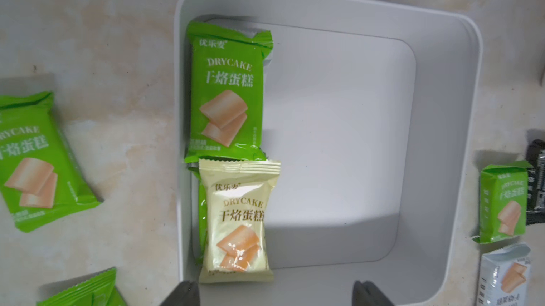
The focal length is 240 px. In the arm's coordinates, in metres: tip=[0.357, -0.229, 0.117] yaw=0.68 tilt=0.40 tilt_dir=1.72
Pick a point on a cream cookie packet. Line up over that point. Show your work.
Cream cookie packet: at (238, 222)
Going straight down, the gripper lands at: (245, 215)
Gap right in the image ≈ -0.005 m
Gap up in the image ≈ -0.004 m
Image right, in the arm's axes = (cos(yaw), sin(yaw)) = (cos(0.68), sin(0.68)) = (0.778, 0.629)
Image up, in the arm's axes = (-sin(yaw), cos(yaw)) = (-0.629, 0.778)
Move = gap right · image right + gap up · image up = -0.005 · (0.778, 0.629) + (-0.004) · (-0.629, 0.778) = (-0.001, -0.006) m
Target = tip + move = (0.357, -0.229) + (-0.001, -0.006) = (0.356, -0.235) m
Length of the move = √((-0.001)² + (-0.006)²) = 0.006 m
Lined up already (within 0.02 m)? 0.006 < 0.02, so yes
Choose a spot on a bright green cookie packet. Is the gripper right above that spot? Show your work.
Bright green cookie packet: at (225, 92)
Going straight down, the gripper lands at: (245, 215)
Gap right in the image ≈ -0.011 m
Gap up in the image ≈ 0.076 m
Image right, in the arm's axes = (cos(yaw), sin(yaw)) = (cos(0.68), sin(0.68)) = (0.778, 0.629)
Image up, in the arm's axes = (-sin(yaw), cos(yaw)) = (-0.629, 0.778)
Move = gap right · image right + gap up · image up = -0.011 · (0.778, 0.629) + 0.076 · (-0.629, 0.778) = (-0.056, 0.052) m
Target = tip + move = (0.357, -0.229) + (-0.056, 0.052) = (0.301, -0.177) m
Length of the move = √((-0.056)² + 0.052²) = 0.076 m
Lined up (within 0.02 m)? 0.076 ≥ 0.02, so no
